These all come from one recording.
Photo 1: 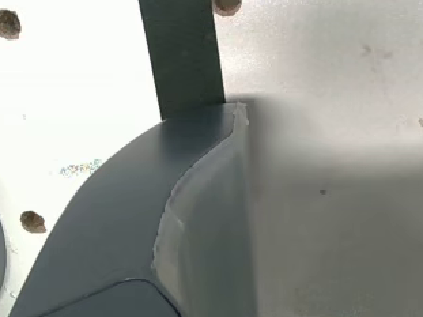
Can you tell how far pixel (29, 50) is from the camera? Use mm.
158 mm

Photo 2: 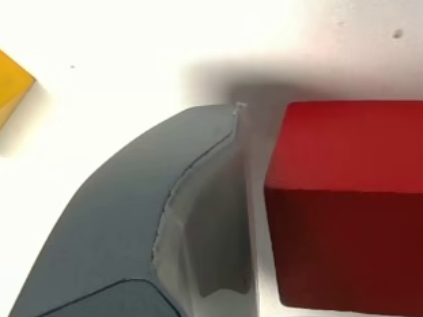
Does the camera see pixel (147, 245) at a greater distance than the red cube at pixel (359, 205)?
no

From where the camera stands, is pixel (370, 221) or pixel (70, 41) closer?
pixel (370, 221)

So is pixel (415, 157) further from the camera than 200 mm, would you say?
no

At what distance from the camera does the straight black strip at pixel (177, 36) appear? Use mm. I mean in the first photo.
149 mm

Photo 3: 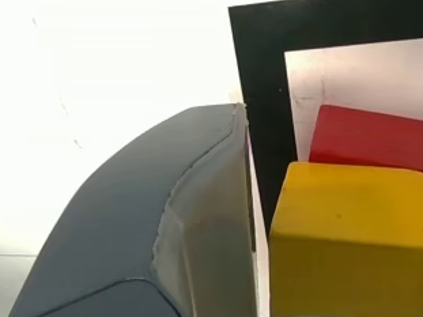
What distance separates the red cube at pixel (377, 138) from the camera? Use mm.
174 mm

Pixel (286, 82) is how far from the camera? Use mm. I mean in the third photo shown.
196 mm

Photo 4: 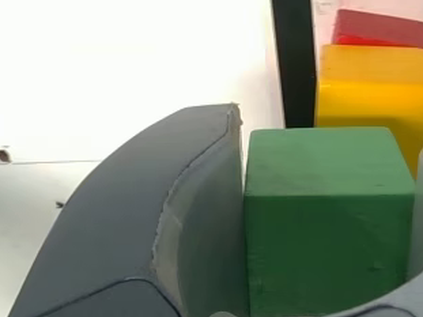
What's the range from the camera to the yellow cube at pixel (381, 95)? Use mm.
166 mm

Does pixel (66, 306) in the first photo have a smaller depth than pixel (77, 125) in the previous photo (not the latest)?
yes

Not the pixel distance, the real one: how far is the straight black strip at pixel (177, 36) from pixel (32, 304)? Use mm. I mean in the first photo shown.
92 mm

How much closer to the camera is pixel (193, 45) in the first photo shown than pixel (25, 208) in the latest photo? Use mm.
179 mm

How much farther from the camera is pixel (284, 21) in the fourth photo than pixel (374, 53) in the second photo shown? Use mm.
105 mm

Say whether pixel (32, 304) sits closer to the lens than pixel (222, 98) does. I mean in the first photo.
yes

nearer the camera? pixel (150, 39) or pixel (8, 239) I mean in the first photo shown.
pixel (150, 39)

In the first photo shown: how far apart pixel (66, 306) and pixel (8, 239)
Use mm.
125 mm

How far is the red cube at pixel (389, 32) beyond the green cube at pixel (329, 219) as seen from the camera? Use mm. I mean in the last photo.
91 mm

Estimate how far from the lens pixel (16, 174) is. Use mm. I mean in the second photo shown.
197 mm

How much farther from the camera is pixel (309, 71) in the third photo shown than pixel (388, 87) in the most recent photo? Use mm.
26 mm

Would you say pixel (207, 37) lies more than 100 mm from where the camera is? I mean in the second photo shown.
yes

